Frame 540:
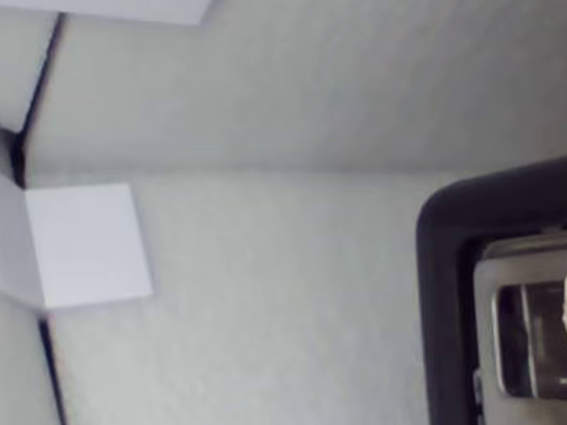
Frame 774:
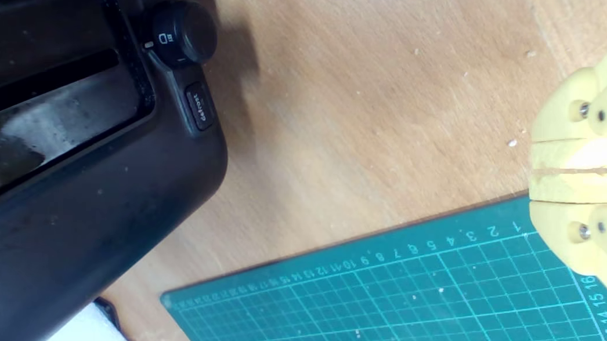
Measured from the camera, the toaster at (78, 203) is 19.2 cm away.
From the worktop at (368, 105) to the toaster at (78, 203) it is 17.7 cm.
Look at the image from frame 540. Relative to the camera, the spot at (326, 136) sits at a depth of 63.3 cm.
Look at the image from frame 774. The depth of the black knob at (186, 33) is 23.1 cm.
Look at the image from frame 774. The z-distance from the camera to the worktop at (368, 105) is 28.0 cm.
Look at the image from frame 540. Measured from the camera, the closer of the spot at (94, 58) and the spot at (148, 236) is the spot at (94, 58).
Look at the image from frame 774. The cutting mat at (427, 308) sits 33.6 cm from the camera.
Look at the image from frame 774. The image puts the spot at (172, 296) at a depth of 49.4 cm.
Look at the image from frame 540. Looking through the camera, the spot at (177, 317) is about 58.2 cm away.
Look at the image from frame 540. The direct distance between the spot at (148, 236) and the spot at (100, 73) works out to 11.9 cm.
